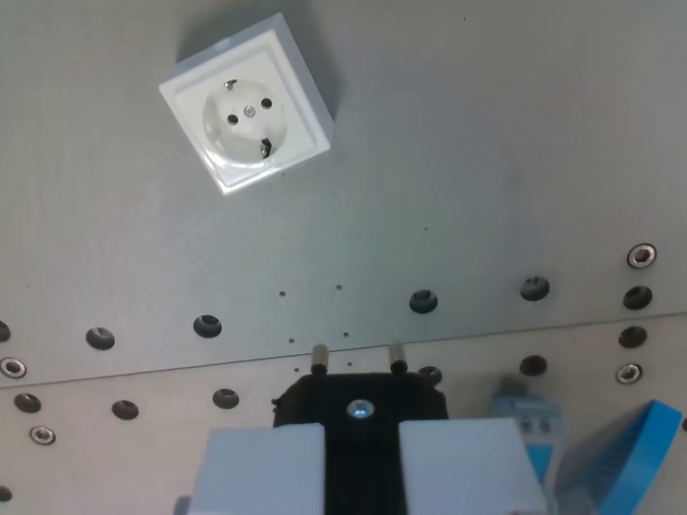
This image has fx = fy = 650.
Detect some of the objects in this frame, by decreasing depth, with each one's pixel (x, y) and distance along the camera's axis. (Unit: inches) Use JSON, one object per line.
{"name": "blue plastic part", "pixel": [617, 482], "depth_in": 18.0}
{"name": "blue plastic part", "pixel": [540, 456], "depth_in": 16.7}
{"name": "white power socket", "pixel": [249, 103], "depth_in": 12.5}

